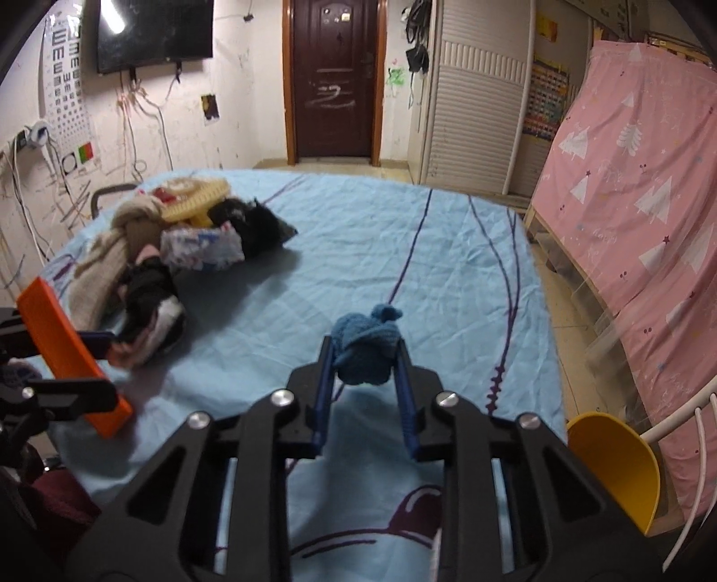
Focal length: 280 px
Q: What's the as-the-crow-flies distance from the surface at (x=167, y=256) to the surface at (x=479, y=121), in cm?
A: 211.0 cm
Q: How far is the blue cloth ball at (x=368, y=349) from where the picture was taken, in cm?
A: 10.3 cm
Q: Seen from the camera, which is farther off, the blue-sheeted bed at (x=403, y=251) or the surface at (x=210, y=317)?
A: the blue-sheeted bed at (x=403, y=251)
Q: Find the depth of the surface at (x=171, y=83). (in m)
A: 0.915 m
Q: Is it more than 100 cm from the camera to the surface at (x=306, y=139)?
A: yes
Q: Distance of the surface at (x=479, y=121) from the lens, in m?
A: 1.626 m
